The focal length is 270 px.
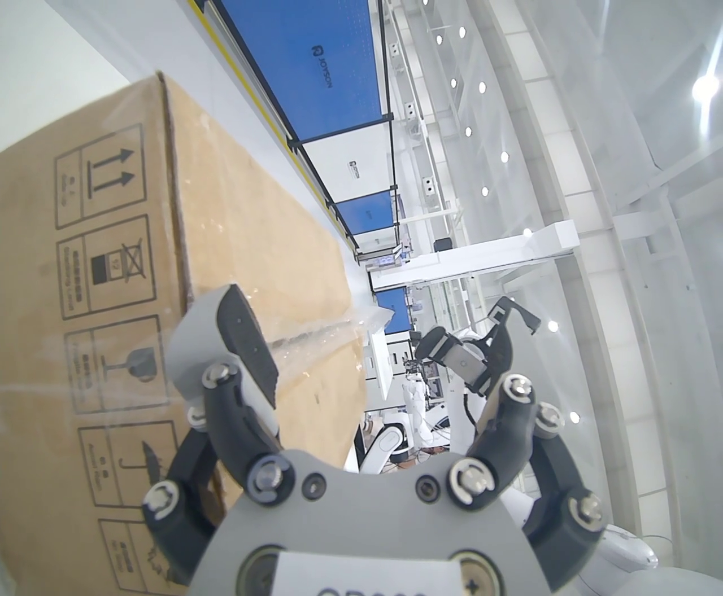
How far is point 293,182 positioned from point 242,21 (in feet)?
4.511

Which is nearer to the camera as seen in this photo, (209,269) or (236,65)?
(209,269)

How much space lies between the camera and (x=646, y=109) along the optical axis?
12.094ft

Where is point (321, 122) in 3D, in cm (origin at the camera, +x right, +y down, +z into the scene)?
(-48.8, -185.0, 276.7)

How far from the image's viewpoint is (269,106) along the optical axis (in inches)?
99.43

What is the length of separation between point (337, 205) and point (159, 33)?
334.9 centimetres

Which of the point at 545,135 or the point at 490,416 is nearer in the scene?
the point at 490,416

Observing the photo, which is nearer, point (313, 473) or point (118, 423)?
point (313, 473)

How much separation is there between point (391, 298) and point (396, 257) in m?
1.238

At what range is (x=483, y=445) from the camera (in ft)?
0.224

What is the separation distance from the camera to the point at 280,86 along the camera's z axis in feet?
7.521

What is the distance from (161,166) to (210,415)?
0.315 feet

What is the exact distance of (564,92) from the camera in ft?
17.198

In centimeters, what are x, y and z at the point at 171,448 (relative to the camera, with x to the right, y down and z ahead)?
(-7.2, 5.5, 9.4)

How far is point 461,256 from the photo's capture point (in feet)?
21.275

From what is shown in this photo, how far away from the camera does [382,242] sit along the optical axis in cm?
649.5

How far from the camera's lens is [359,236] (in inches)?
234.84

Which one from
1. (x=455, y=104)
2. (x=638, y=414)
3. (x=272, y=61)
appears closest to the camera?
(x=272, y=61)

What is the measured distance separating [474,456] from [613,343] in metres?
6.333

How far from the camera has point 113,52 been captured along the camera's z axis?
0.926 meters

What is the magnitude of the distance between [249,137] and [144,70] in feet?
3.288

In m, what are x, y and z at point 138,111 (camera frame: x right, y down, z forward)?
(-0.094, -0.077, 0.103)

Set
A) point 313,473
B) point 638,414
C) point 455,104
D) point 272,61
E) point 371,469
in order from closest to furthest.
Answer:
point 313,473, point 371,469, point 272,61, point 638,414, point 455,104
